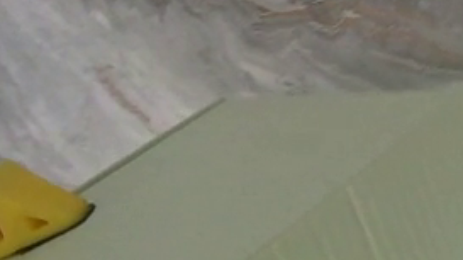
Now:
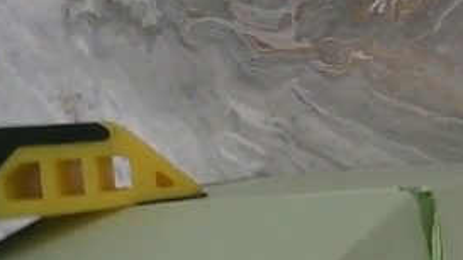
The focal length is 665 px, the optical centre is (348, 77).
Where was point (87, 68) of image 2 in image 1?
[111, 40]
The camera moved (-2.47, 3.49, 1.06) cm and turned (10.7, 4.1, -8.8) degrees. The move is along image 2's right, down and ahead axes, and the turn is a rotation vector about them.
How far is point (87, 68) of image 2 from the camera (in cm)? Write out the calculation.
Same point in image 1: (111, 40)
Lens distortion: small
Corrected for the turn = (111, 40) rotated by (-10.7, -4.1, 8.8) degrees = (55, 124)
Shift in y = 124 - 68 = 56 px
Pixels from centre = 124 - 77 = 47 px
Depth = (focal length * move down - pixels from centre * move ahead) / shift = (665 * 3.49 - 47 * 1.06) / 56 = (2320.85 - 49.82) / 56 = 2271.03 / 56 = 40.6 cm
